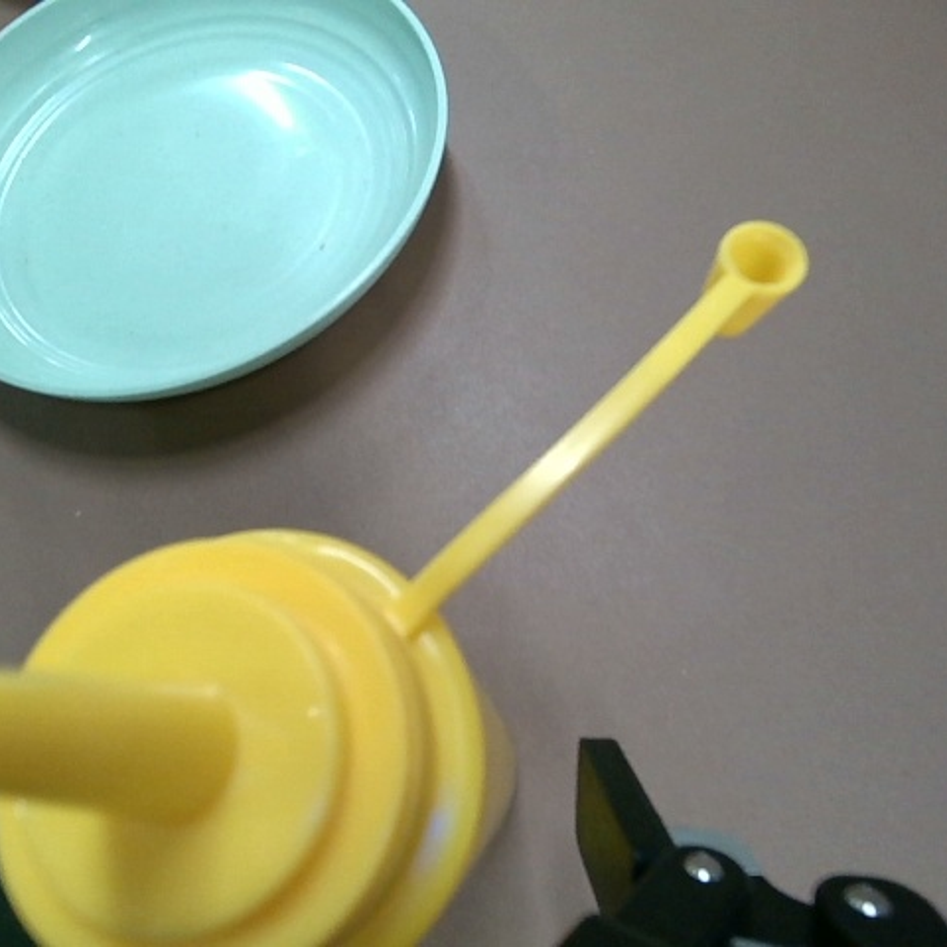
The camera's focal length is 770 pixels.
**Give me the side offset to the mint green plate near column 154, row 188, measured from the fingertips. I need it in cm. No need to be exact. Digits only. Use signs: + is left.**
8

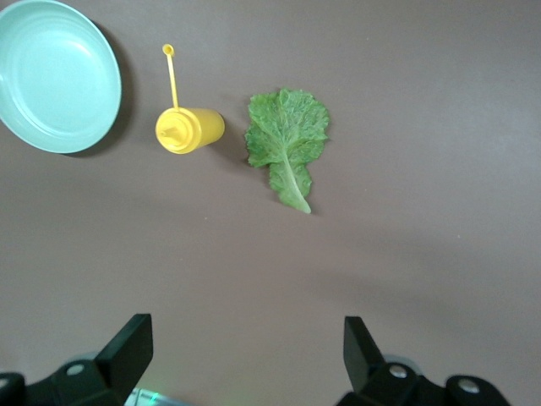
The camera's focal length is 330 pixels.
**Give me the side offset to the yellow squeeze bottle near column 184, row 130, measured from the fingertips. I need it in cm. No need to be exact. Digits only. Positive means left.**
8

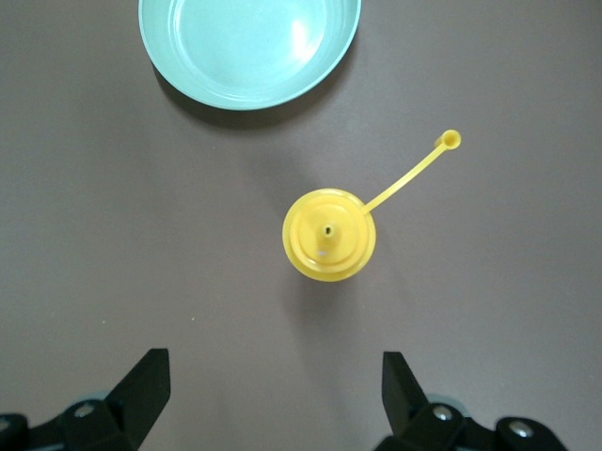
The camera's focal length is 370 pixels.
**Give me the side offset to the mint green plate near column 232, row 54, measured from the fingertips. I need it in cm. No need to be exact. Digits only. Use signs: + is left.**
5

